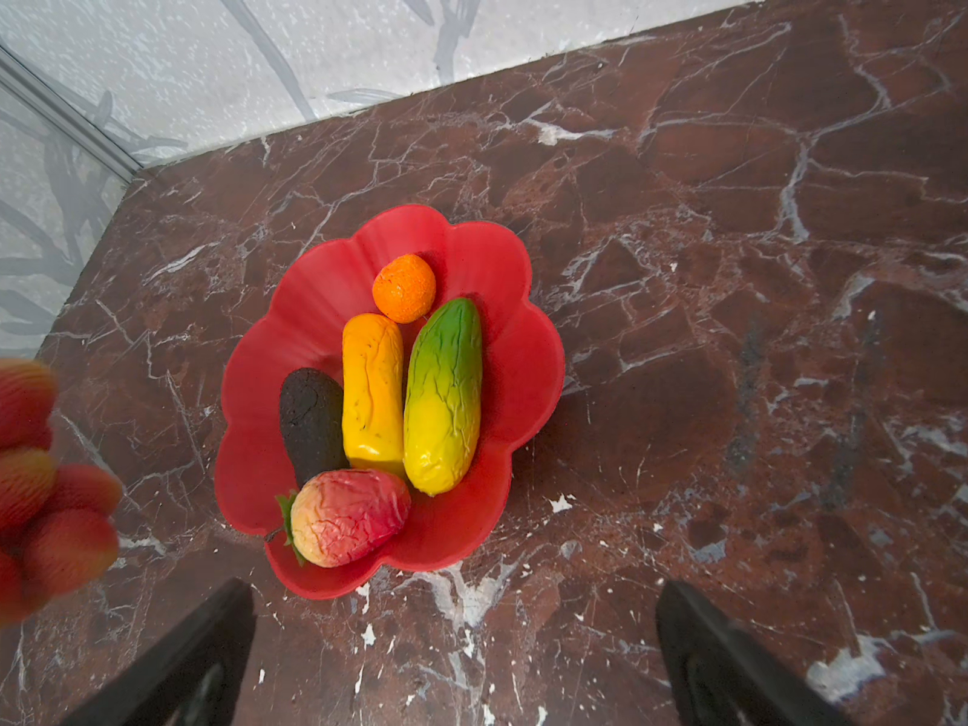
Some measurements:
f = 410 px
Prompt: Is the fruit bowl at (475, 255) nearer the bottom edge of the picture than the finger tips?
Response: no

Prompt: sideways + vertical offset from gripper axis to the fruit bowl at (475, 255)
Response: 2.1 cm to the right, 2.1 cm up

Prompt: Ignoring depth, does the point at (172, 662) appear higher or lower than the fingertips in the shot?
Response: lower

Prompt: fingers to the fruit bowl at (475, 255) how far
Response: 23.4 cm

